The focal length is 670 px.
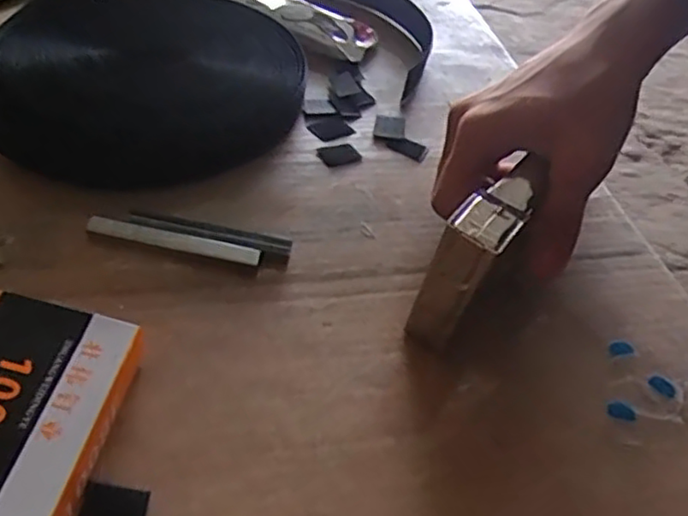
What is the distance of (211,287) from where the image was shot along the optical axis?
0.33 metres

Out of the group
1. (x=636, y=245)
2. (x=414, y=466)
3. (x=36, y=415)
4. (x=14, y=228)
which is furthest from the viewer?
(x=636, y=245)

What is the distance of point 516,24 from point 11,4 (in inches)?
90.19

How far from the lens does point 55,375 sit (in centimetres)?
24.9

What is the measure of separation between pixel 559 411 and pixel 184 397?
169mm

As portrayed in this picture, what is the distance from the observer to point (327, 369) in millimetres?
312

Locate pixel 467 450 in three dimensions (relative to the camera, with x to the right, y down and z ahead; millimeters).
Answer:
(52, 82, 295)

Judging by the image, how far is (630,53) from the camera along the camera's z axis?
0.32 m

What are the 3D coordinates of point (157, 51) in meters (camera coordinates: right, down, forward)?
(-0.121, -0.134, 0.418)

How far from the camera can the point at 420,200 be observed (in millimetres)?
391

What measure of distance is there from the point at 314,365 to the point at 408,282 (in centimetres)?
7.3

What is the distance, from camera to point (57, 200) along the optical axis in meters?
0.34

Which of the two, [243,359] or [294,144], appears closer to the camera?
[243,359]

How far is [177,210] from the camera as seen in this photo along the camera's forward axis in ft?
1.16

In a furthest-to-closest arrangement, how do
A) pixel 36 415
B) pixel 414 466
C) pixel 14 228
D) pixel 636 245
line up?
pixel 636 245 > pixel 14 228 > pixel 414 466 > pixel 36 415

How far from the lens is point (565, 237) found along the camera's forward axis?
1.036 feet

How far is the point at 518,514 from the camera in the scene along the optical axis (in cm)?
27.8

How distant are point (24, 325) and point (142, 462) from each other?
0.07 meters

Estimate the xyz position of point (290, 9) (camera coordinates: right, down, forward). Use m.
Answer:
(-0.040, -0.184, 0.485)

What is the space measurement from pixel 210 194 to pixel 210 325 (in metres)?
0.09

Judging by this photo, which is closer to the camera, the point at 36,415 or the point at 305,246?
the point at 36,415

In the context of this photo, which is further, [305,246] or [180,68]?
[180,68]
